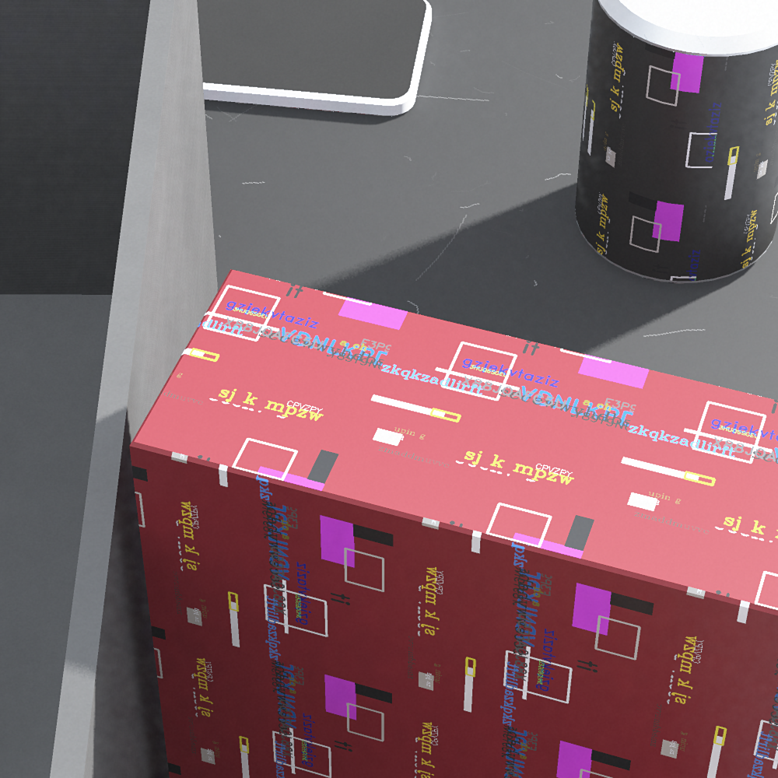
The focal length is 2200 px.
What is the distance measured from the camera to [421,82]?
871mm

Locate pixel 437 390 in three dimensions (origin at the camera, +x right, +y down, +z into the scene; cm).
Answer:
(1.1, 0.0, 47.9)

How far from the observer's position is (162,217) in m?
0.593

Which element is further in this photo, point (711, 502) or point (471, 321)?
point (471, 321)

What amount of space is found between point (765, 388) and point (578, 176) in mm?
107

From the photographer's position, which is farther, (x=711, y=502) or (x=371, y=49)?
(x=371, y=49)

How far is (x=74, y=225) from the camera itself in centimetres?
75.8

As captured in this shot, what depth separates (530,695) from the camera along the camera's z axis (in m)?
0.484

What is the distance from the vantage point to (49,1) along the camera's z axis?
2.263 feet

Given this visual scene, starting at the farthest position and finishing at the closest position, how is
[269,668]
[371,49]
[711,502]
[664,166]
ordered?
[371,49] > [664,166] > [269,668] > [711,502]

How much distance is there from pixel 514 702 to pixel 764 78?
0.308 meters

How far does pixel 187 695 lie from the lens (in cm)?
53.0

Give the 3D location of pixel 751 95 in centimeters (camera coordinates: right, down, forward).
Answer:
(12.0, -9.7, 72.8)

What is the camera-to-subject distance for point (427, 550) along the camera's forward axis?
0.460 metres

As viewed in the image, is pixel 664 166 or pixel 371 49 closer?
pixel 664 166

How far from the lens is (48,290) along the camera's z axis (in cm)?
78.0

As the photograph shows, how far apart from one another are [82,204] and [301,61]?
0.494ft

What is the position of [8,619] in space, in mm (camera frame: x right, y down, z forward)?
(-118, 71, 681)

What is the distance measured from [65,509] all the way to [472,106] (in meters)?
0.252

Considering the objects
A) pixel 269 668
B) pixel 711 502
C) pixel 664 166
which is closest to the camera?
pixel 711 502

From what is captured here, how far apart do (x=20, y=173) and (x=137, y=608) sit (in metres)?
0.248

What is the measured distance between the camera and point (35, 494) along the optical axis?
0.716 metres

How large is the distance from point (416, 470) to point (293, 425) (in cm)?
2.9
